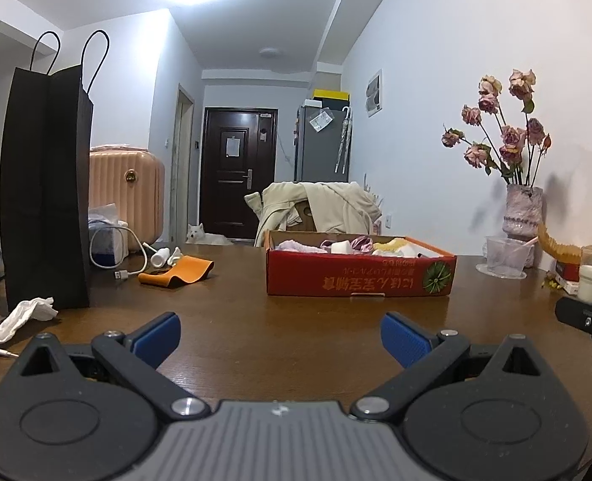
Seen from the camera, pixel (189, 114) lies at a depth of 398 centimeters.
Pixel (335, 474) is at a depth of 4 centimeters.
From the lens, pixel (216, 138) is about 470 centimeters away.
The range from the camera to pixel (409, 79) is 170 centimeters.
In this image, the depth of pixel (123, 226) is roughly 60 centimeters.
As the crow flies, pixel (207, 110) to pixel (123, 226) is 462 centimeters.
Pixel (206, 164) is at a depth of 475 centimeters.
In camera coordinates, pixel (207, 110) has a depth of 460 centimeters.
